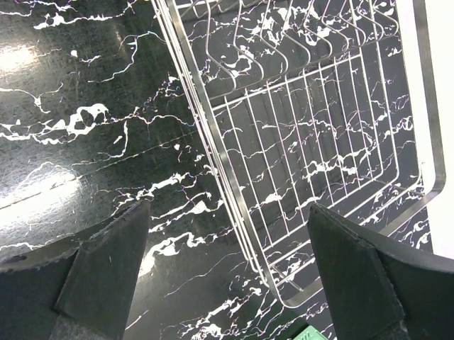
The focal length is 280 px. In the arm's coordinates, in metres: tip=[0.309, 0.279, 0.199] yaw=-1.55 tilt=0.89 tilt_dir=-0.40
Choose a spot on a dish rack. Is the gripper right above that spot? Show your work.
Dish rack: pixel (284, 81)
Going straight down, the gripper lands at: (153, 179)
Gap right in the image ≈ 0.179 m
Gap up in the image ≈ 0.125 m
Image right, in the arm's axes = (cos(yaw), sin(yaw)) = (cos(-1.55), sin(-1.55)) = (0.021, -1.000)
Image up, in the arm's axes = (-sin(yaw), cos(yaw)) = (1.000, 0.021)
Move = gap right * image right + gap up * image up = 0.179 * (0.021, -1.000) + 0.125 * (1.000, 0.021) = (0.129, -0.176) m
Goal = tip + move = (0.309, 0.279) + (0.129, -0.176) = (0.438, 0.103) m
Distance to move = sqrt(0.129^2 + (-0.176)^2) = 0.218 m
Lined up (within 0.02 m)? 0.218 >= 0.02, so no
